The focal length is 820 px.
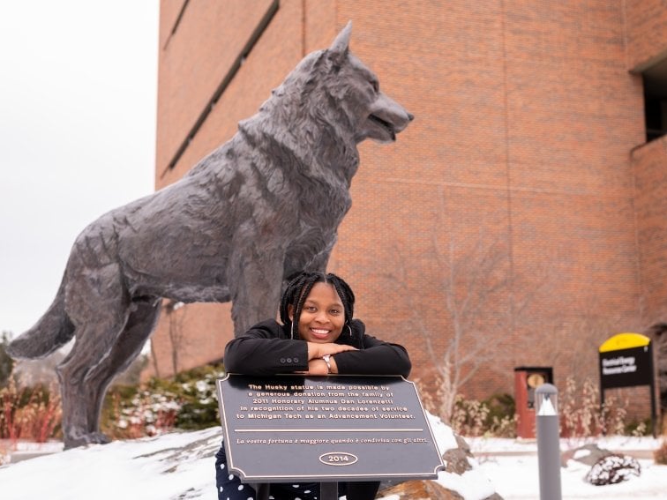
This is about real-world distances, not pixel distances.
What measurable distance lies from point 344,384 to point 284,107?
107 inches

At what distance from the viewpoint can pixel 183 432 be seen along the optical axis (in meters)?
6.15

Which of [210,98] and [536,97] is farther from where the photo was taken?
[210,98]

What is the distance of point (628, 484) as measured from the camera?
9.01m

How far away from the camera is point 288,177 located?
5193 millimetres

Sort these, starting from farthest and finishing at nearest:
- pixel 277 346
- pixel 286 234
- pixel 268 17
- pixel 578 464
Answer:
pixel 268 17, pixel 578 464, pixel 286 234, pixel 277 346

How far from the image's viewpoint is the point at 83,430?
5.78 meters

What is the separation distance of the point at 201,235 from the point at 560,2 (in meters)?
20.8

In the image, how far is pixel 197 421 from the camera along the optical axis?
11.2 meters

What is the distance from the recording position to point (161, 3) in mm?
43549

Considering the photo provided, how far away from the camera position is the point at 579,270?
2237 centimetres

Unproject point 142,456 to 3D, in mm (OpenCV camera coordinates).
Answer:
(-1196, 1292, 5163)

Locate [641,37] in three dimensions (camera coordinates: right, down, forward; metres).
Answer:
(8.82, -6.08, 23.50)

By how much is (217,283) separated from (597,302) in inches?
733

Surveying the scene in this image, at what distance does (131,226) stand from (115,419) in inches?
305

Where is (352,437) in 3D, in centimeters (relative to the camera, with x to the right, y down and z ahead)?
(6, 64, 280)

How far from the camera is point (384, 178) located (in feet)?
68.6

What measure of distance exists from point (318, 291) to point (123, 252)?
9.32 ft

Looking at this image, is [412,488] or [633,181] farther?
[633,181]

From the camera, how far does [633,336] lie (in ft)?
58.7

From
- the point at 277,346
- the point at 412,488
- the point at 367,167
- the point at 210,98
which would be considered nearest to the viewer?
the point at 277,346

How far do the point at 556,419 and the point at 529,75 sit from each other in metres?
19.5

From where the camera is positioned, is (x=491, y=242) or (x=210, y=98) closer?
(x=491, y=242)
